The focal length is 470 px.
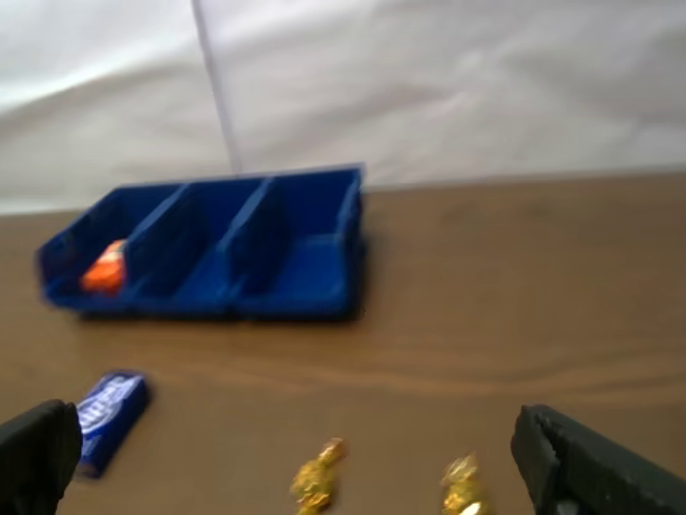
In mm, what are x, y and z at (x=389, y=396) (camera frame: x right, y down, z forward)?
(31, 95, 321)

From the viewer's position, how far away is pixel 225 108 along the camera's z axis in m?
0.564

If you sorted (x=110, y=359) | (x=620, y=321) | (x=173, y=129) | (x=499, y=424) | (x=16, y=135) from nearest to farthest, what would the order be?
1. (x=499, y=424)
2. (x=620, y=321)
3. (x=110, y=359)
4. (x=173, y=129)
5. (x=16, y=135)

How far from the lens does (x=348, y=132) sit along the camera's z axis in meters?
0.554

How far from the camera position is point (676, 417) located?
0.286 m

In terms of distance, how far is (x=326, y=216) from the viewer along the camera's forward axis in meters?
0.488

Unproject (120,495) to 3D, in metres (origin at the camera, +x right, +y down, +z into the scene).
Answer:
(-0.138, 0.148, 0.276)

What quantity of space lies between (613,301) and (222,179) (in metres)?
0.375

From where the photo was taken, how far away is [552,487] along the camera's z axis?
89 millimetres

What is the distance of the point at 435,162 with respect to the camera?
559 mm

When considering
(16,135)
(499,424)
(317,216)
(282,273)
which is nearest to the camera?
(499,424)

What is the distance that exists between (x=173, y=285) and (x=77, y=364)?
110mm

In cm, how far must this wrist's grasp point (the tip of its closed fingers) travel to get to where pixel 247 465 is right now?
21.8

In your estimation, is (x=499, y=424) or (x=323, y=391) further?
(x=323, y=391)

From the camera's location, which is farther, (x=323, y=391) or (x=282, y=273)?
(x=282, y=273)

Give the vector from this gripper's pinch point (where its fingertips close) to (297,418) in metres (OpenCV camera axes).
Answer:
(-0.022, 0.077, 0.215)

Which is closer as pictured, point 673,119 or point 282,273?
point 282,273

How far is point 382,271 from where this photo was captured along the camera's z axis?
453mm

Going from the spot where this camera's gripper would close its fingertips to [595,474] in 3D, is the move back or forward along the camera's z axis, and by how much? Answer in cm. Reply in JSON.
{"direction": "back", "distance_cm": 2.2}

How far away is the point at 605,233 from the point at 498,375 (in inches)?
8.50

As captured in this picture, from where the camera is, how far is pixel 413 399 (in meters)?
0.317

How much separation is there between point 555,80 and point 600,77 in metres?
0.042

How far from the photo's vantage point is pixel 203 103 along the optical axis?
56.5cm

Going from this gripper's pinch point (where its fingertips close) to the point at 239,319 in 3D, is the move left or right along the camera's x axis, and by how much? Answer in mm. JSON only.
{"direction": "left", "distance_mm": 84}

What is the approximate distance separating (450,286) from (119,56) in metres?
0.478

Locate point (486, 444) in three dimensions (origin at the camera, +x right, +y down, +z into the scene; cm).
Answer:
(8.4, 11.1, 28.3)

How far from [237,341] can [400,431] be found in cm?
16.1
